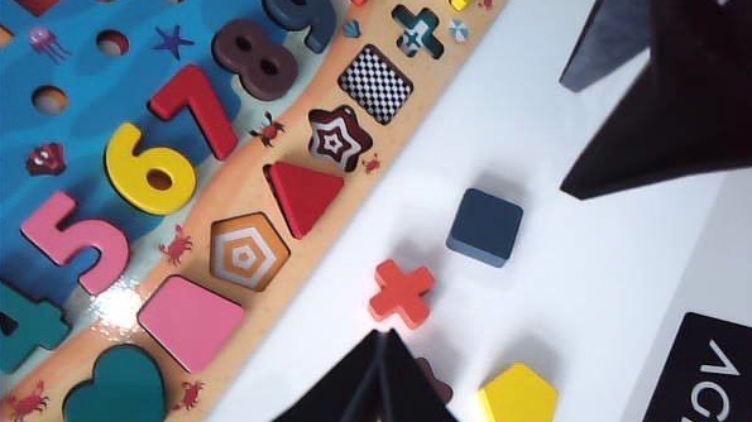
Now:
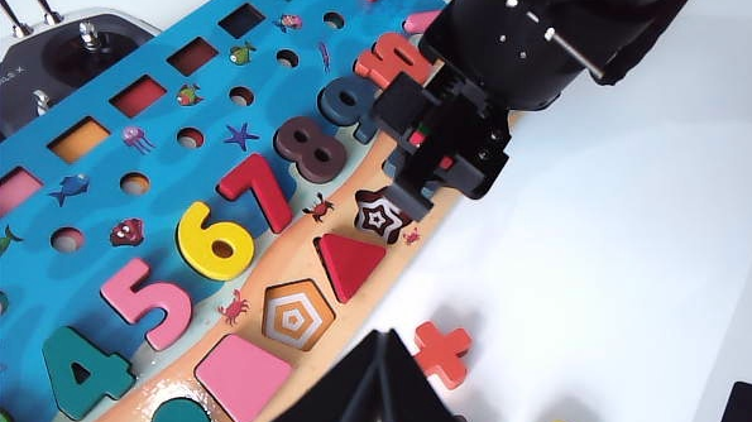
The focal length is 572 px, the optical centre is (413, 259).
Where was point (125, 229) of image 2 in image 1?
[44, 155]
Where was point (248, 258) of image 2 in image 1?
[189, 189]
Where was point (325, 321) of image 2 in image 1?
[279, 258]
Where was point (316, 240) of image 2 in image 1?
[266, 168]
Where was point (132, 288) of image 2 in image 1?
[57, 226]
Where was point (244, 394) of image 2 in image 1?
[193, 340]
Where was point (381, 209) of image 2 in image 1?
[337, 131]
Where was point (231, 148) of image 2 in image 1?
[163, 56]
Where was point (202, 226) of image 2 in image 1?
[134, 153]
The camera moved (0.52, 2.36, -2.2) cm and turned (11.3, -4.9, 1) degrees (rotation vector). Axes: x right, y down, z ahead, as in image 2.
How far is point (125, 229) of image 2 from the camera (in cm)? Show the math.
Same point in image 1: (44, 155)
Lens distortion: small
Without the rotation = (44, 155) rotated by (-11.3, 4.9, -1) degrees = (114, 277)
Disparity in y = 277 - 229 = 48 px
Pixels from centre = 277 - 259 = 18 px
Depth = (focal length × move down - pixels from centre × move ahead) / disparity = (572 × 2.36 - 18 × (-2.2)) / 48 = (1349.92 - (-39.6)) / 48 = 1389.52 / 48 = 28.9 cm
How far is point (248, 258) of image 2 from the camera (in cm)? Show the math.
Same point in image 1: (189, 189)
Lens distortion: small
Without the rotation = (189, 189) rotated by (-11.3, 4.9, -1) degrees = (244, 306)
Disparity in y = 306 - 258 = 48 px
Pixels from centre = 306 - 259 = 47 px
Depth = (focal length × move down - pixels from centre × move ahead) / disparity = (572 × 2.36 - 47 × (-2.2)) / 48 = (1349.92 - (-103.4)) / 48 = 1453.32 / 48 = 30.3 cm
